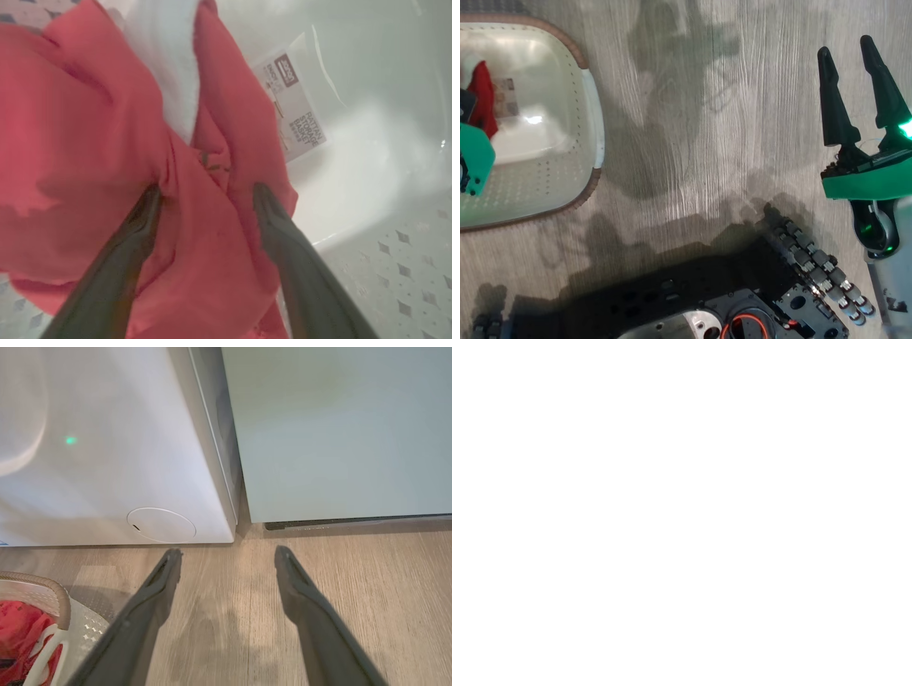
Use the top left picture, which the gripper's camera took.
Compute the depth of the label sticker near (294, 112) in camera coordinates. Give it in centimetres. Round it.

14 cm.

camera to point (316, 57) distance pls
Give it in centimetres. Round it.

13 cm.

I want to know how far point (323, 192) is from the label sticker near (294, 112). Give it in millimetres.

57 mm.

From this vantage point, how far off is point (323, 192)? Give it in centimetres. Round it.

16 cm.

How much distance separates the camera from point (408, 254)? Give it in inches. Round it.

6 in.

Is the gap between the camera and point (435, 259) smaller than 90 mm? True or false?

False.

